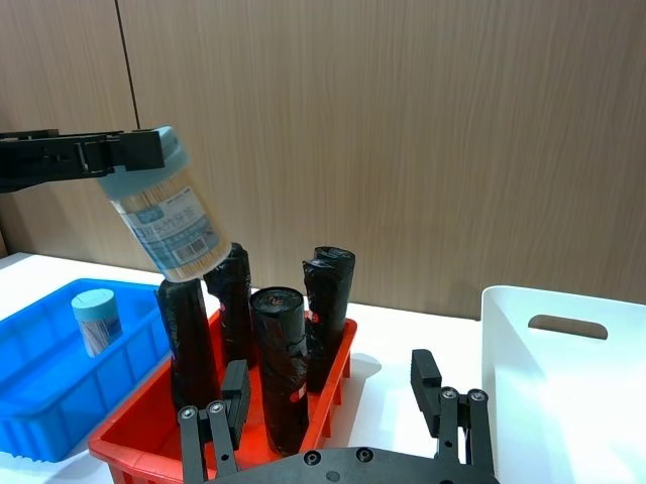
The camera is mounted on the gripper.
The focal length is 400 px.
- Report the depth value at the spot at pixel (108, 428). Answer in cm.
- around 32.4cm
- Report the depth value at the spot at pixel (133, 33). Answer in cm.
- around 61.1cm
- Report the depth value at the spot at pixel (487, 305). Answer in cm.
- around 44.9cm
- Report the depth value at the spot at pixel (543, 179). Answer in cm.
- around 50.7cm
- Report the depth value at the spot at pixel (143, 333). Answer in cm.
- around 47.7cm
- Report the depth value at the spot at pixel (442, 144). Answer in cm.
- around 53.1cm
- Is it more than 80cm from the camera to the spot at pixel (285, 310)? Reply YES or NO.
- NO
